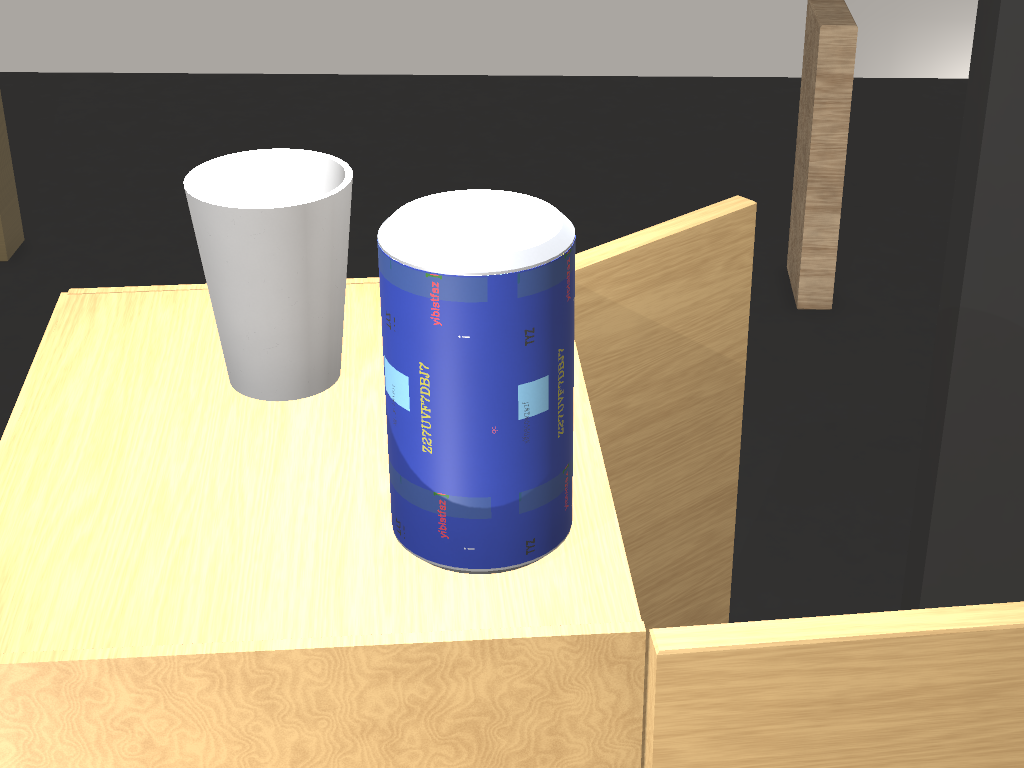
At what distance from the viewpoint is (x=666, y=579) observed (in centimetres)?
95.2

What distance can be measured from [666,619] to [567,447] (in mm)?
423

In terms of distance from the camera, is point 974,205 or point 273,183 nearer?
point 273,183

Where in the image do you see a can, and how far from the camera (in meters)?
(479,377), 0.531 meters

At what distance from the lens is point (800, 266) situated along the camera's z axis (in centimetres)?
363.6

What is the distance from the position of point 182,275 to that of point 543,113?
4.816 feet

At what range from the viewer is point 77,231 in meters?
4.128

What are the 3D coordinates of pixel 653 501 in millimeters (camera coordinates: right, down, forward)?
(80, 66, 916)

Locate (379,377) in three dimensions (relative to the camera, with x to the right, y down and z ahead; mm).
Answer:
(-57, -3, 704)

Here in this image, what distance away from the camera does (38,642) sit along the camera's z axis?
540 millimetres

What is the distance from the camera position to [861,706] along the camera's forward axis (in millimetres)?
553

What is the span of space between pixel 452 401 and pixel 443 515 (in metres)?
0.046

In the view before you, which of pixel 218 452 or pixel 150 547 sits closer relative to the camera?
pixel 150 547

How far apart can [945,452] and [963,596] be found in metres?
0.238

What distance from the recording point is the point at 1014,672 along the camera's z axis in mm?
553

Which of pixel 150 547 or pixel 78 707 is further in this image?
pixel 150 547

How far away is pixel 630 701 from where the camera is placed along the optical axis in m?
0.555

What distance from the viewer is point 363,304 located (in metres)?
0.770
